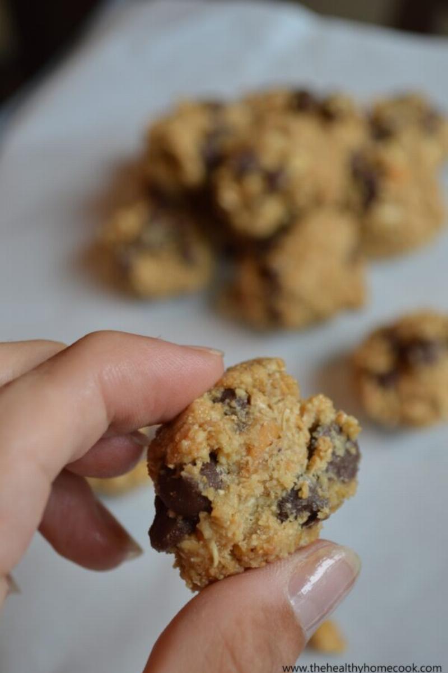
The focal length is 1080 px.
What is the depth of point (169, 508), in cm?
16.9
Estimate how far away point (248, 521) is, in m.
0.170
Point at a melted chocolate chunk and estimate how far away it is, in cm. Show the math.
Location: (337, 461)
Endpoints: (317, 425), (354, 476)
Apparent size = √((354 - 317)² + (476 - 425)²) = 63 px
Physical size ≈ 1.0 cm
Distance from the camera = focal length · physical size / apparent size = 1080 · 1.0 / 63 = 17.1 cm
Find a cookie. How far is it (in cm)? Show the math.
Location: (249, 473)
Endpoints: (172, 552), (322, 396)
Apparent size = √((322 - 172)² + (552 - 396)²) = 216 px
Physical size ≈ 3.4 cm
Distance from the camera = focal length · physical size / apparent size = 1080 · 3.4 / 216 = 17.0 cm
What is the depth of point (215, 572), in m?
0.170
